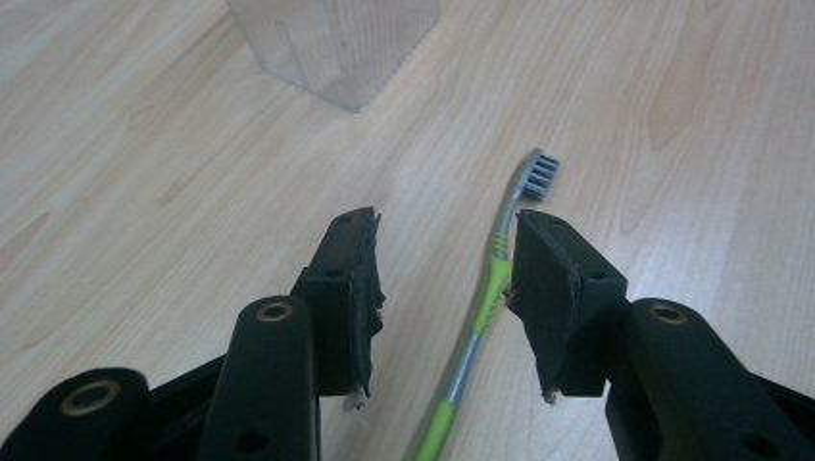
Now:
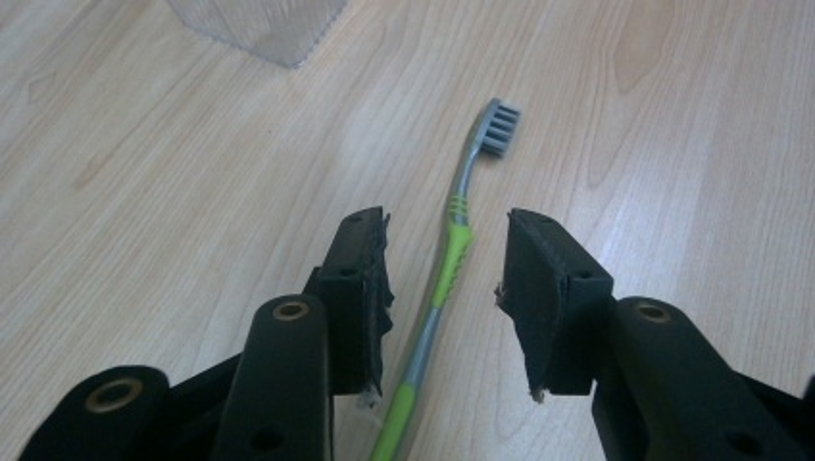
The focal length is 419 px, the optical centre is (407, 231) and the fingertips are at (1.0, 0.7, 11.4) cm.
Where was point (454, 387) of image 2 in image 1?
[489, 410]
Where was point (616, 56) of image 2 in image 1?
[649, 116]
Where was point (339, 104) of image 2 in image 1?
[395, 145]
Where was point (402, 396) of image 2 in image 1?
[440, 413]
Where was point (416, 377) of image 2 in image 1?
[454, 395]
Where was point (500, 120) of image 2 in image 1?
[541, 167]
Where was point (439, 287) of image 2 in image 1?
[479, 314]
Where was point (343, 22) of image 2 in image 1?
[402, 74]
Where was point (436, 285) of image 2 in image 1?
[477, 312]
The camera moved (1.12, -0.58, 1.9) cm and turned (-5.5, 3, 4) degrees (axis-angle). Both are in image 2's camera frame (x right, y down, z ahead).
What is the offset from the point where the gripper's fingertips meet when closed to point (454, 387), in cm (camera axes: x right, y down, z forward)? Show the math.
Match in image 1: (489, 410)
Lens distortion: small
Without the rotation = (489, 410) rotated by (5.5, -3, -4) degrees = (474, 358)
Disparity in y = 358 − 387 = -29 px
Pixels from centre = 358 − 231 = 127 px
Depth = (focal length × move down − pixels from centre × move ahead) / disparity = (419 × (-0.58) − 127 × 1.9) / (-29) = (-243.02 − 241.3) / (-29) = -484.32 / (-29) = 16.7 cm
Right of the camera = (x − centre x) × depth / focal length = (454 − 407) × 16.7 / 419 = 1.9 cm
Down from the camera = (y − centre y) × depth / focal length = (387 − 231) × 16.7 / 419 = 6.2 cm
From the fingertips = (right, down, depth) − fingertips = (1.9, 6.2, 16.7) − (1.0, 0.7, 11.4) = (0.9, 5.5, 5.3) cm
Between the fingers? no
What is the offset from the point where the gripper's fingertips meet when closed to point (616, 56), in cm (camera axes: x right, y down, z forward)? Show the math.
Match in image 1: (649, 116)
Lens distortion: small
Without the rotation = (649, 116) rotated by (5.5, -3, -4) degrees = (618, 59)
Disparity in y = 59 − 56 = 3 px, too small to triangulate
Depth ≈ 22.1 cm
Right of the camera = (x − centre x) × depth / focal length = (616 − 407) × 22.1 / 419 = 11.0 cm
Down from the camera = (y − centre y) × depth / focal length = (56 − 231) × 22.1 / 419 = -9.2 cm
From the fingertips = (right, down, depth) − fingertips = (11.0, -9.2, 22.1) − (1.0, 0.7, 11.4) = (10.0, -9.9, 10.7) cm
Between the fingers? no
